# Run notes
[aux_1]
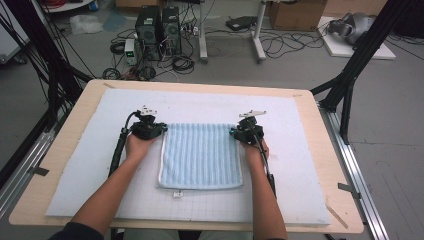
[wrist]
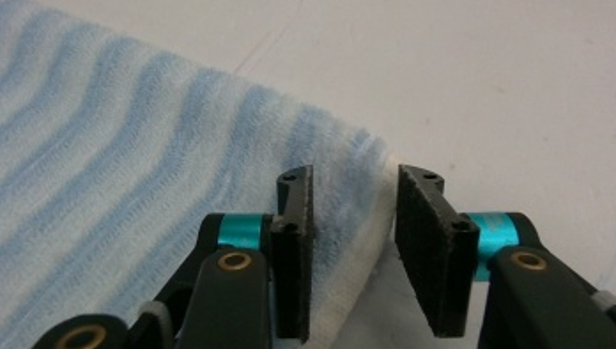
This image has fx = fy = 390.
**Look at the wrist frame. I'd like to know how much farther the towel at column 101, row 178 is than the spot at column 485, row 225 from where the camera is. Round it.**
3 centimetres

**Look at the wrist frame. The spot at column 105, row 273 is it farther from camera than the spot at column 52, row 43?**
no

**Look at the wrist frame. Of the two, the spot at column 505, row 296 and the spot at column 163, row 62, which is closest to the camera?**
the spot at column 505, row 296

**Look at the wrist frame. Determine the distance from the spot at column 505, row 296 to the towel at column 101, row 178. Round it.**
10 centimetres

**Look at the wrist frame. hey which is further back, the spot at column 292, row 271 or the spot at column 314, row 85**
the spot at column 314, row 85

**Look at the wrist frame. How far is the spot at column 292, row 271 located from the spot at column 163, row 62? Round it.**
10 centimetres

